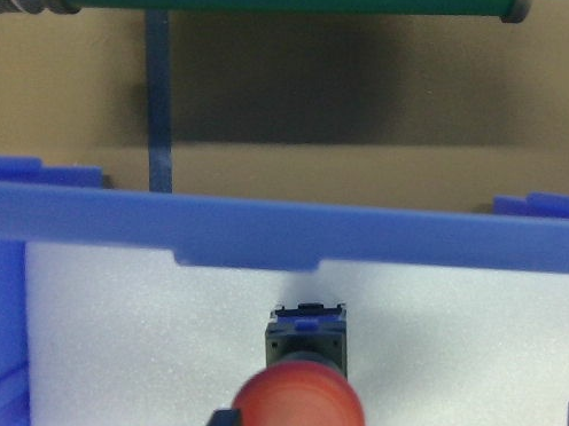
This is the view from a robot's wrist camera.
- Sideways distance, fingertips to the red cap at column 303, row 411?
- Left 1.2 inches.
- How much distance separates the camera from the red cap at column 303, row 411?
- Approximately 6.4 inches.
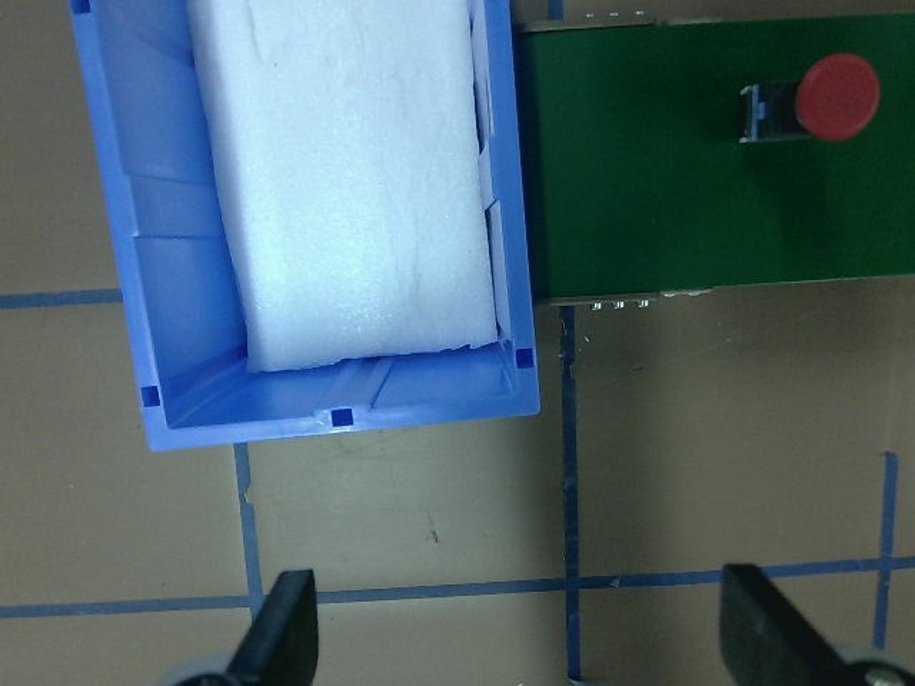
- Sideways distance, fingertips to the red cap at column 837, row 100?
- Right 6.6 inches.
- How much distance separates the camera from the red cap at column 837, row 100?
- Approximately 12.5 inches.
